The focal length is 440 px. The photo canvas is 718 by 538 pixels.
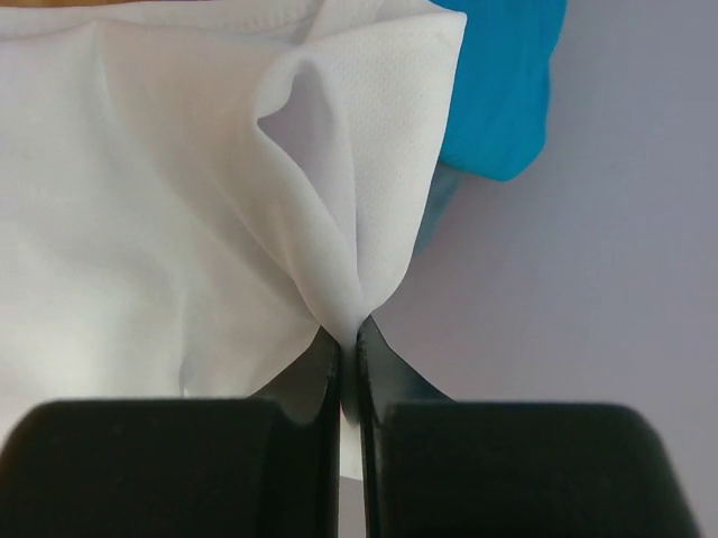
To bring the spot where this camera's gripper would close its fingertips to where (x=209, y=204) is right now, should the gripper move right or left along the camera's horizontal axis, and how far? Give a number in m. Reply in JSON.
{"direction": "left", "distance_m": 0.044}

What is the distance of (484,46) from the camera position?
202 mm

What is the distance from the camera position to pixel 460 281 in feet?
1.091

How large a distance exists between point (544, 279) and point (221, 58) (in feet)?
0.851

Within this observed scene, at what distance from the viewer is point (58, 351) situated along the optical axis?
149 millimetres

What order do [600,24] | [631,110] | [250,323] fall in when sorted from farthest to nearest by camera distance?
[600,24] → [631,110] → [250,323]

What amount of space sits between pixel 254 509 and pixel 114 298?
134mm

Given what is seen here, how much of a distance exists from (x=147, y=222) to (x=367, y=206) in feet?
0.230

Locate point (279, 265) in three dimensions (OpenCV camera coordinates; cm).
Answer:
(-2.3, -0.1, 13.7)

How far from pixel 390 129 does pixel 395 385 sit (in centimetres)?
7.2

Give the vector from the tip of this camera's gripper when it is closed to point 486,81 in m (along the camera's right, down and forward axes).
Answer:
(0.065, -0.110, 0.060)

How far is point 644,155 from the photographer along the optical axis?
0.289 meters

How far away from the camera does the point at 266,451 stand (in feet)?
0.117

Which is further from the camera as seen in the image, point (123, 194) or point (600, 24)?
point (600, 24)

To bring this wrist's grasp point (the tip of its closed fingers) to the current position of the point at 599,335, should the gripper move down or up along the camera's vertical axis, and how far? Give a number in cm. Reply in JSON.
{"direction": "down", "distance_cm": 2.3}

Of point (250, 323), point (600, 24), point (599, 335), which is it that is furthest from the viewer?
point (600, 24)

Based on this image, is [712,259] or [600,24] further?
[600,24]

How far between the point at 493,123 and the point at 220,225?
15.6 centimetres

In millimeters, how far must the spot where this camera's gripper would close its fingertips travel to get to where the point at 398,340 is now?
204

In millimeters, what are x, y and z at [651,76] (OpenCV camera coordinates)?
(208, -133, 300)

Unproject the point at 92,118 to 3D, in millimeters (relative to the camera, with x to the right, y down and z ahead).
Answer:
(-77, -44, 127)

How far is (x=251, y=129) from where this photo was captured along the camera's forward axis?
0.117 metres

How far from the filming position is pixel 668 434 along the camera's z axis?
0.245 meters

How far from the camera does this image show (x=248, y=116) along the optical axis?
0.379 feet

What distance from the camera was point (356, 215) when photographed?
13.0cm

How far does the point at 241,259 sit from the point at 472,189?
0.253m

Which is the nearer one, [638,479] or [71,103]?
[638,479]
